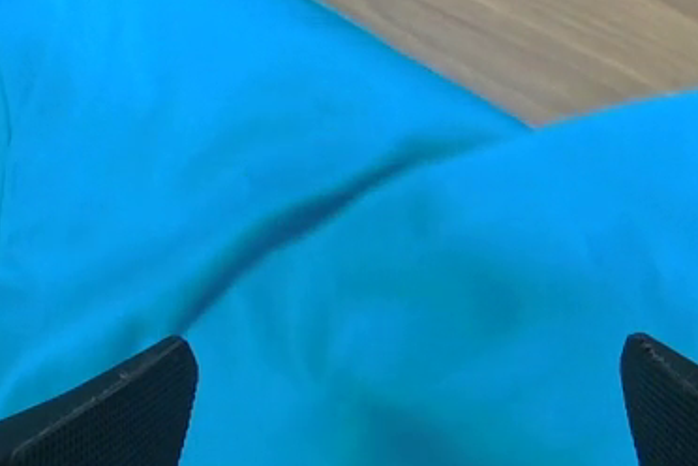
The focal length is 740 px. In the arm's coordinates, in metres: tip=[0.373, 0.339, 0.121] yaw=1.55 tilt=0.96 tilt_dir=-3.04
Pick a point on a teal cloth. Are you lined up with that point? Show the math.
Teal cloth: at (141, 147)
Going straight down, the gripper lands at: (461, 339)
Error right in the picture ≈ -0.119 m
Error up in the picture ≈ 0.070 m
Picture right, in the arm's axes = (cos(yaw), sin(yaw)) = (cos(1.55), sin(1.55)) = (0.021, 1.000)
Picture up, in the arm's axes = (-sin(yaw), cos(yaw)) = (-1.000, 0.021)
Move = error right · picture right + error up · picture up = -0.119 · (0.021, 1.000) + 0.070 · (-1.000, 0.021) = (-0.072, -0.118) m
New position = tip + move = (0.373, 0.339) + (-0.072, -0.118) = (0.301, 0.221) m
Distance to move = √((-0.072)² + (-0.118)²) = 0.138 m
Lined up (within 0.02 m)? 0.138 ≥ 0.02, so no
